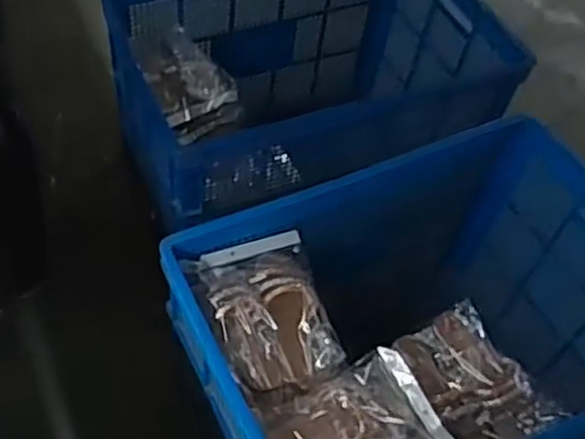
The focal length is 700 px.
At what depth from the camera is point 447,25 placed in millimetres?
1795

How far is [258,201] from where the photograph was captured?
1520 millimetres

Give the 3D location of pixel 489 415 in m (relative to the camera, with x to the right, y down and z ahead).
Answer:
(0.314, 0.317, 1.174)

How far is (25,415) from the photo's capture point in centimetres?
139.9

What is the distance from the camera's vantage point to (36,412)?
1412 millimetres

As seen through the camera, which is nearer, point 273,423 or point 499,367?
point 273,423

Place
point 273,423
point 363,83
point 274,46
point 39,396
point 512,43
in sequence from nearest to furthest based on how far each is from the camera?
point 273,423 → point 39,396 → point 512,43 → point 274,46 → point 363,83

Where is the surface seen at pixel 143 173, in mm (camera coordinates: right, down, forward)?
(-346, -109, 1610)

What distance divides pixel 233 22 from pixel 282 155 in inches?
18.39

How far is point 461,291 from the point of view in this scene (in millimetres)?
1651

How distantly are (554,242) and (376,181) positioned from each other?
38.7 cm

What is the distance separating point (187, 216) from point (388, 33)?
900 mm

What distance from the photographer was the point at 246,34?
187.2 cm

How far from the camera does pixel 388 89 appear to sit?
6.910 feet

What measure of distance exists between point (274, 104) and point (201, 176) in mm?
684

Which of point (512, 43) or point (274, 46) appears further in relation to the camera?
point (274, 46)

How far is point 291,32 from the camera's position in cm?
194.8

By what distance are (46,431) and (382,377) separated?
731 millimetres

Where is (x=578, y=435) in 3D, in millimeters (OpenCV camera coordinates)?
(576, 444, 1510)

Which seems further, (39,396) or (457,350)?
(39,396)

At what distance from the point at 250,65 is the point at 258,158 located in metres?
0.521

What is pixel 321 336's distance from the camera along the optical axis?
1159 mm

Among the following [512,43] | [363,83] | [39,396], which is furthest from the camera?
[363,83]
